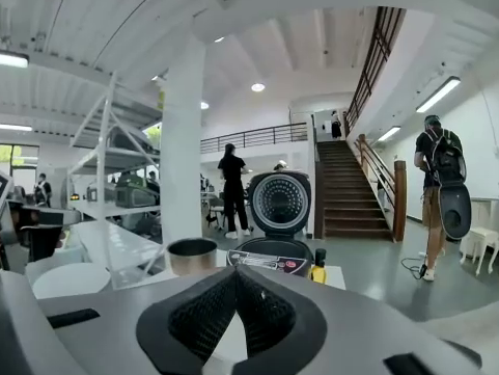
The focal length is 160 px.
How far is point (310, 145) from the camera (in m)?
2.48
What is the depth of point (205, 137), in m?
7.43
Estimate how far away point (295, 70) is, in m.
5.09
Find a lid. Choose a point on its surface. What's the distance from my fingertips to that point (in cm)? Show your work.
Where the fingertips would meet: at (227, 262), depth ≈ 10.7 cm
Lid: at (278, 195), depth ≈ 64.1 cm
Forward = object depth − fingertip depth = 64.1 − 10.7 = 53.4 cm
Right of the fingertips ≈ 18.0 cm
Down from the fingertips ≈ -2.6 cm
Distance = √(forward² + right² + down²) = √(53.4² + 18.0² + (-2.6)²) = 56.4 cm
